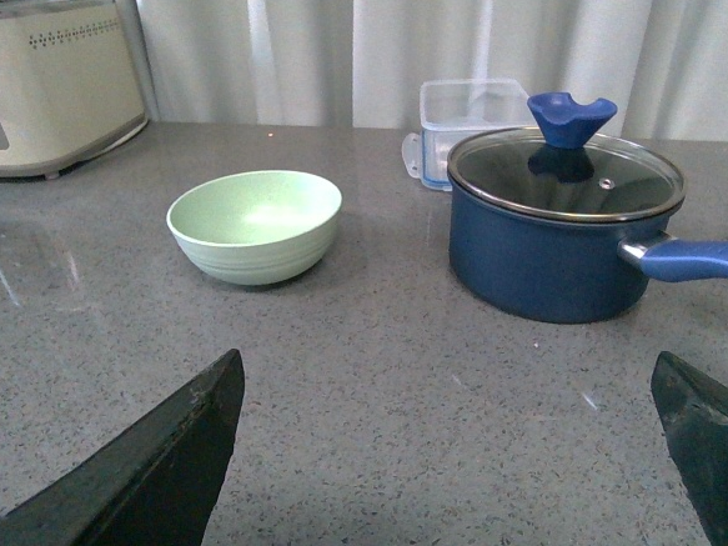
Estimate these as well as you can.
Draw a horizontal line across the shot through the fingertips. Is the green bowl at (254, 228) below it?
No
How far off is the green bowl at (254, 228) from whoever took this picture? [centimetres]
44 centimetres
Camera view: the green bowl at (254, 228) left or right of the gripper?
Left
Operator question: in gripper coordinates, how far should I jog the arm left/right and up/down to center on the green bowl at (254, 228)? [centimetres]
14 centimetres left, 13 centimetres down
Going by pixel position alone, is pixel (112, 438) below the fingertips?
Yes
